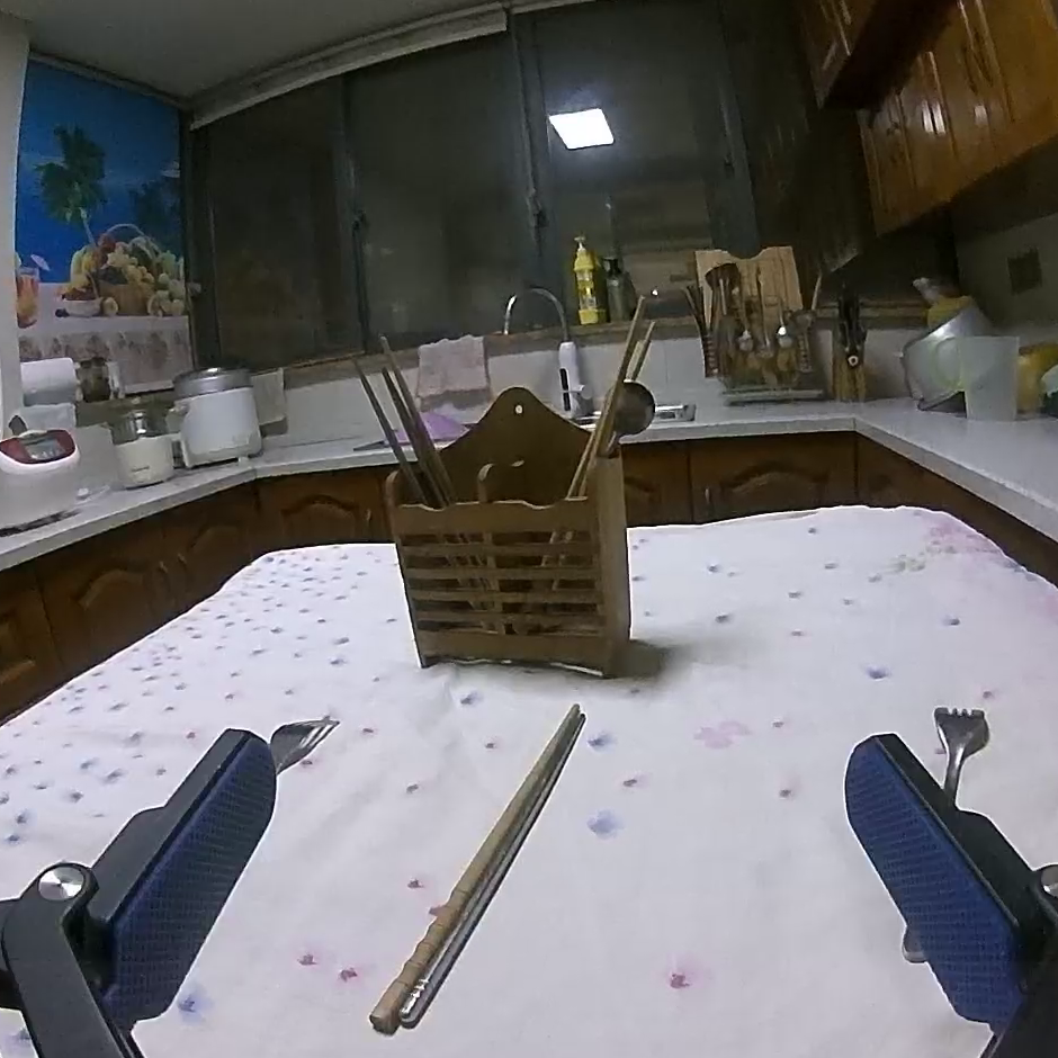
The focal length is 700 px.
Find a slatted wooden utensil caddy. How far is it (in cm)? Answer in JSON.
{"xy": [513, 573], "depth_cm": 44.9}
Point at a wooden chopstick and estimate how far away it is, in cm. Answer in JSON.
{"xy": [401, 1005], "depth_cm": 19.3}
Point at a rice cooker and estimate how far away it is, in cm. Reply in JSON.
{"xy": [213, 401], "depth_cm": 180.7}
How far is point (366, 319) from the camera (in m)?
2.260
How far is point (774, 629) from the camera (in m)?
0.475
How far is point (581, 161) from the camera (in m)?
2.007
